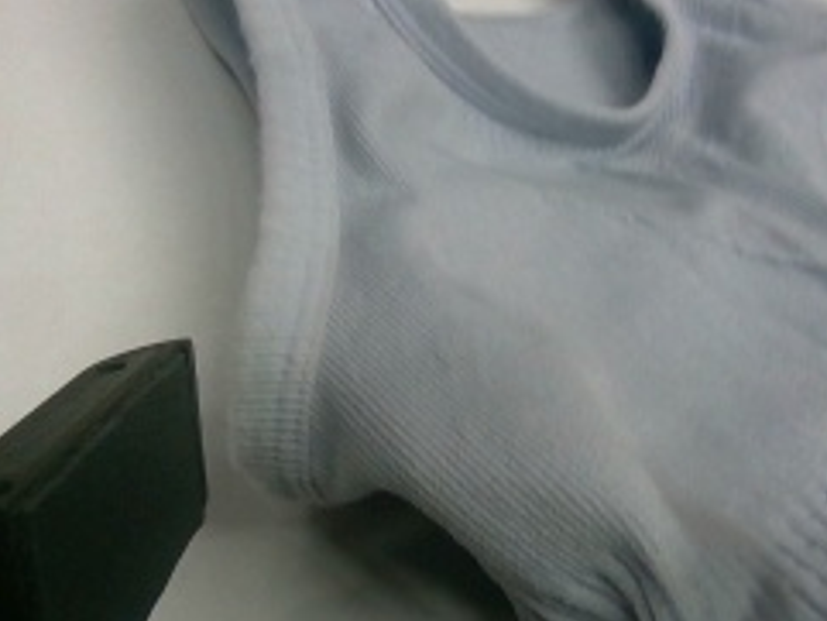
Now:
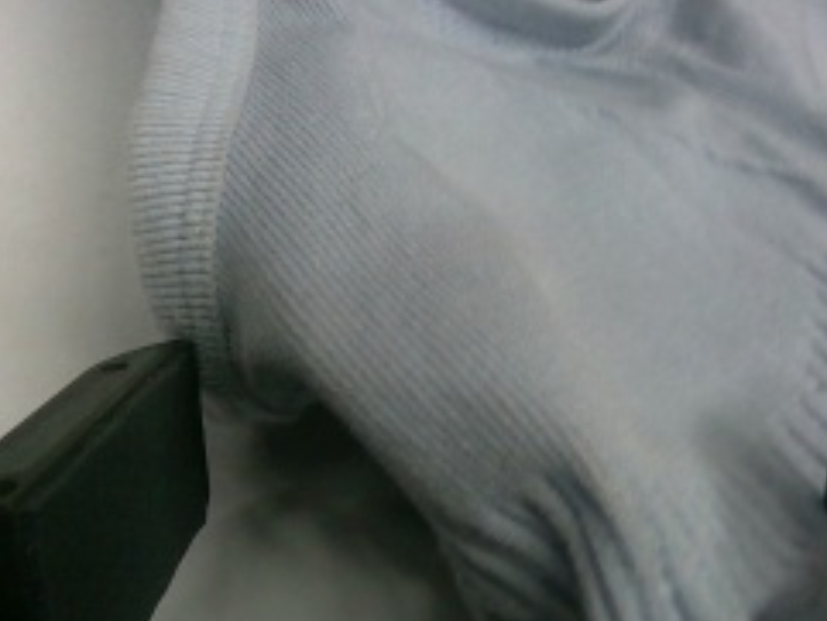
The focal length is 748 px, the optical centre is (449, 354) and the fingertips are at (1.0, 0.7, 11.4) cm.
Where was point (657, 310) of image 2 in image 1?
[703, 395]
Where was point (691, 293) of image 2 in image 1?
[729, 379]
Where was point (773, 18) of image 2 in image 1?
[791, 120]
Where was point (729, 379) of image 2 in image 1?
[767, 453]
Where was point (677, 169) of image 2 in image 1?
[709, 266]
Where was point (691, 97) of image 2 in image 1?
[718, 198]
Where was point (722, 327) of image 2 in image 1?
[759, 408]
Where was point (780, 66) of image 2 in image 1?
[799, 165]
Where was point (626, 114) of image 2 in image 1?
[659, 219]
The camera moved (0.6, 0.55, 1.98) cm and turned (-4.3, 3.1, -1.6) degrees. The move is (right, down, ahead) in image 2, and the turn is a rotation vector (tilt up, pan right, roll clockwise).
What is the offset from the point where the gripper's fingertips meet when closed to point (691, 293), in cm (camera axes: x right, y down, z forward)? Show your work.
In image 1: (729, 379)
Lens distortion: small
Corrected for the turn = (729, 379) rotated by (4.3, -3.1, 1.6) degrees = (684, 330)
Parallax in y = 330 - 293 = 37 px
Pixels from centre = 330 - 354 = -24 px
Depth = (focal length · move down - pixels from centre · move ahead) / parallax = (748 · 0.55 - (-24) · 1.98) / 37 = (411.4 - (-47.52)) / 37 = 458.92 / 37 = 12.4 cm
Right of the camera = (x - centre x) · depth / focal length = (691 - 449) · 12.4 / 748 = 4.0 cm
Down from the camera = (y - centre y) · depth / focal length = (293 - 354) · 12.4 / 748 = -1.0 cm
From the fingertips = (right, down, depth) - fingertips = (4.0, -1.0, 12.4) - (1.0, 0.7, 11.4) = (3.0, -1.7, 1.0) cm
Between the fingers? no
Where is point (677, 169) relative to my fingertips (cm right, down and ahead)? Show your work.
In image 1: (709, 266)
Lens distortion: small
Corrected for the turn = (709, 266) rotated by (4.3, -3.1, 1.6) degrees = (670, 217)
Parallax in y = 217 - 169 = 48 px
Pixels from centre = 217 - 354 = -137 px
Depth = (focal length · move down - pixels from centre · move ahead) / parallax = (748 · 0.55 - (-137) · 1.98) / 48 = (411.4 - (-271.26)) / 48 = 682.66 / 48 = 14.2 cm
Right of the camera = (x - centre x) · depth / focal length = (677 - 449) · 14.2 / 748 = 4.3 cm
Down from the camera = (y - centre y) · depth / focal length = (169 - 354) · 14.2 / 748 = -3.5 cm
From the fingertips = (right, down, depth) - fingertips = (4.3, -3.5, 14.2) - (1.0, 0.7, 11.4) = (3.3, -4.2, 2.8) cm
Between the fingers? no
